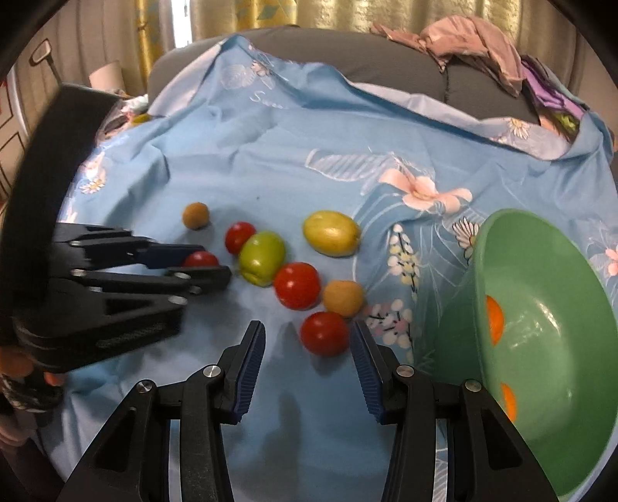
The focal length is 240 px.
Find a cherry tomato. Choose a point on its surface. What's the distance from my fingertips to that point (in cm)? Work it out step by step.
Where the fingertips would meet: at (309, 330), depth ≈ 12.9 cm
Cherry tomato: at (297, 285), depth ≈ 14.7 cm
Forward = object depth − fingertip depth = 14.7 − 12.9 = 1.8 cm
Right of the fingertips ≈ -0.8 cm
Down from the fingertips ≈ -2.4 cm
Straight-line distance = √(forward² + right² + down²) = √(1.8² + (-0.8)² + (-2.4)²) = 3.1 cm
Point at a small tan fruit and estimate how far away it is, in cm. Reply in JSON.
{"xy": [196, 215], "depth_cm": 19.5}
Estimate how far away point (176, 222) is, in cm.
21.2
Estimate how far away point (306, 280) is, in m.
0.148
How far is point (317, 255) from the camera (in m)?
0.190
